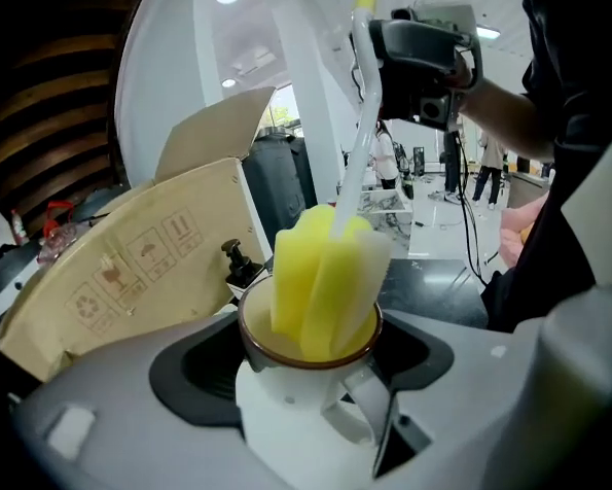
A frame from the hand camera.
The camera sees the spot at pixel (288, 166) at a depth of 972 millimeters.
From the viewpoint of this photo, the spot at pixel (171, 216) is 188 millimeters away.
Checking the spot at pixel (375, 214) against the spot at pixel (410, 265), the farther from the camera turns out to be the spot at pixel (375, 214).
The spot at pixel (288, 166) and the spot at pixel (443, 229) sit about 2307 millimeters from each other.
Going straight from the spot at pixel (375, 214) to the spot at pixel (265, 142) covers 701 millimeters.
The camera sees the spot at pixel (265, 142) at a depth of 744 millimeters.
